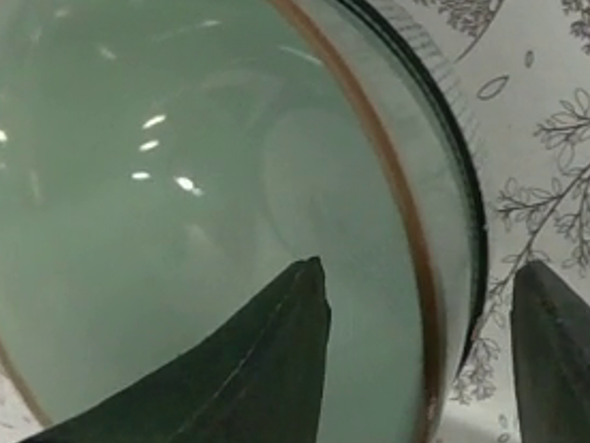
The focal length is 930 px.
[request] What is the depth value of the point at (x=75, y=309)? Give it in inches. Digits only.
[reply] 7.5
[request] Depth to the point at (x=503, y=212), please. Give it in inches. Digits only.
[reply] 8.7
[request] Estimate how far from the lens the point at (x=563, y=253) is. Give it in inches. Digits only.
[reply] 8.6
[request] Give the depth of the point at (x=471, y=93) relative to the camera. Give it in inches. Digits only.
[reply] 8.4
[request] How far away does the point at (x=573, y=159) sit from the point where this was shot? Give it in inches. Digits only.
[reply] 8.2
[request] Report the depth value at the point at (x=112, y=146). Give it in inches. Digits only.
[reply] 7.3
